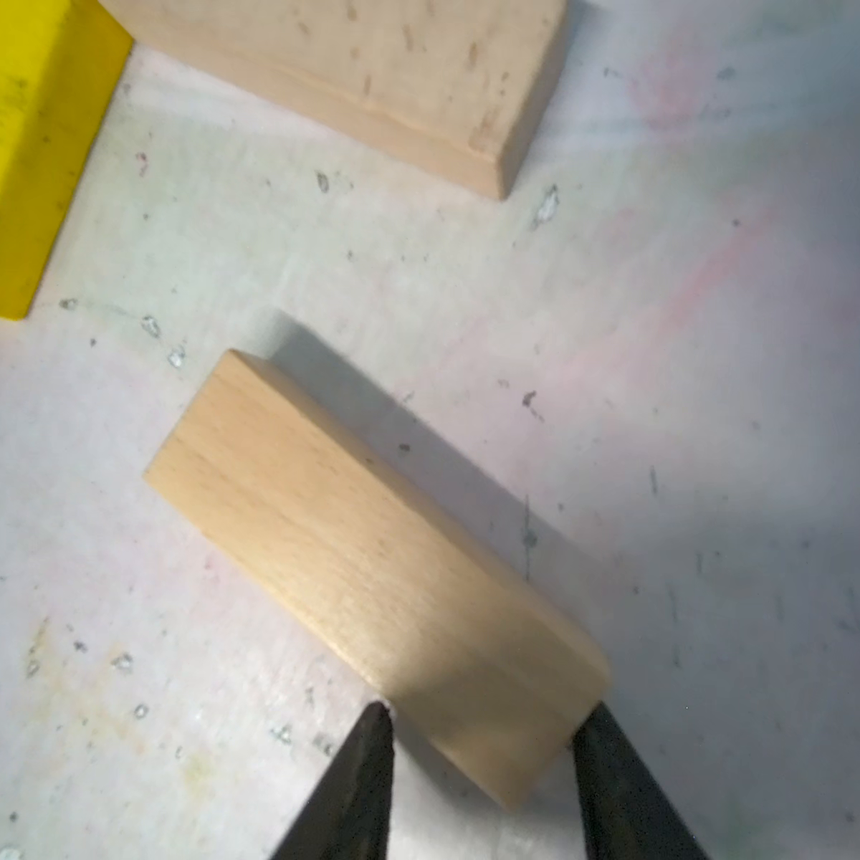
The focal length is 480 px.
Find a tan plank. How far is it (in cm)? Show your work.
Position in the image: (486, 667)
Edge pixels: (188, 409), (567, 741)
Apparent size = √((567 - 188)² + (741 - 409)²) = 504 px
Actual size ≈ 8.8 cm
Distance from the camera = focal length · actual size / apparent size = 480 · 8.8 / 504 = 8.4 cm
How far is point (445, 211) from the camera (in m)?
0.102
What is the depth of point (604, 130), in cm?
9.9
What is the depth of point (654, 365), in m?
0.098
